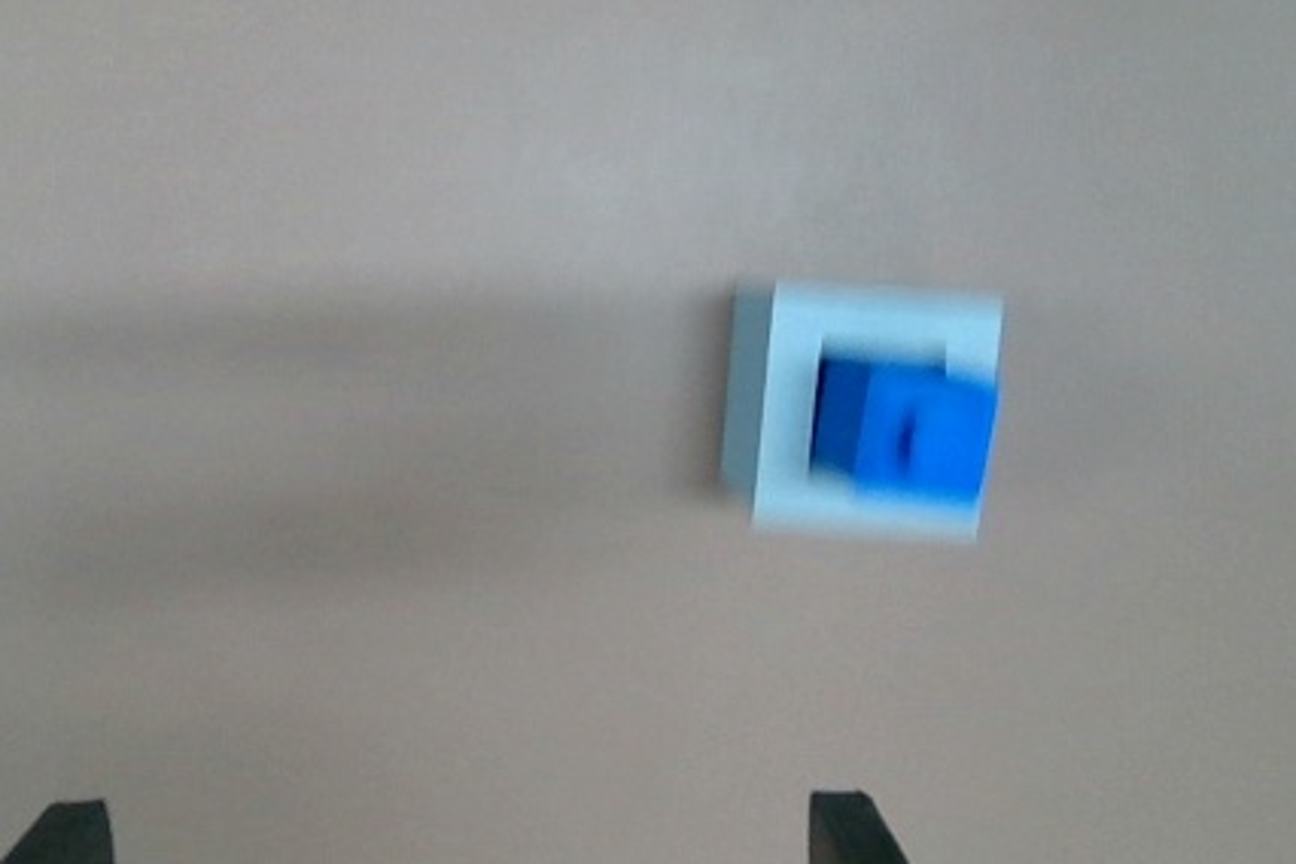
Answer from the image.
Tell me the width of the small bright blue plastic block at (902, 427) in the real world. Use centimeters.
4.5 centimeters wide.
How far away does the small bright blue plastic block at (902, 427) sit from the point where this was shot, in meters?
Somewhere near 0.406 meters.
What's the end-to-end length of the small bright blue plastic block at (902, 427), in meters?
It comes to about 0.064 meters.
